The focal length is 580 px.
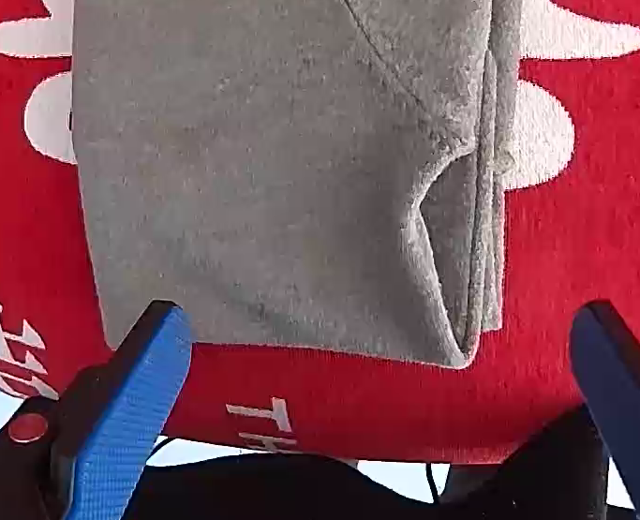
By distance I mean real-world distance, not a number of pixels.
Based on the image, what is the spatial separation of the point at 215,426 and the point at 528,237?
21.9 centimetres

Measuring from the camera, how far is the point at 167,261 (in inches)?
10.50

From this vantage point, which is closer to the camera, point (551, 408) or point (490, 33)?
point (490, 33)

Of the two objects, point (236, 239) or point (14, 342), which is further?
point (14, 342)

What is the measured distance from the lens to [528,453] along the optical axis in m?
0.280

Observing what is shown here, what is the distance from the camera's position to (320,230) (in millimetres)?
246

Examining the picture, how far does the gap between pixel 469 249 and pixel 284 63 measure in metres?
0.110

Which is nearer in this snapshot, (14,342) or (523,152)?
(523,152)

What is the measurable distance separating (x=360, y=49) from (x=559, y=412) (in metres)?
0.212

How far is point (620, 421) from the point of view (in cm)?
9.3

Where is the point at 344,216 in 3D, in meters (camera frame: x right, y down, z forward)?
(0.010, -0.018, 0.240)

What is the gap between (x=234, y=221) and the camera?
0.833 feet

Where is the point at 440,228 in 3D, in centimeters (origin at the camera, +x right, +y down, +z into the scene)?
(5.0, -1.3, 23.6)

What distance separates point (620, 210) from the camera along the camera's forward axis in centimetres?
25.3

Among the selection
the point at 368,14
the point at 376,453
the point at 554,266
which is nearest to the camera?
the point at 368,14

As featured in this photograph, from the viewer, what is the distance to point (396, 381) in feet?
0.996

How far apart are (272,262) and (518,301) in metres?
0.120

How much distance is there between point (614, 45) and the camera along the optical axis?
0.799 ft

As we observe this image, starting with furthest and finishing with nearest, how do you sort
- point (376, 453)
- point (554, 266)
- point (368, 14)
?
1. point (376, 453)
2. point (554, 266)
3. point (368, 14)

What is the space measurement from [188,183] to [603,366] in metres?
0.195

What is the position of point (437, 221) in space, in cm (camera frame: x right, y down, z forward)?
(4.8, -1.5, 23.5)

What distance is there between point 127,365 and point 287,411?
0.238m

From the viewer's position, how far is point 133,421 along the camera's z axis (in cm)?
10.0
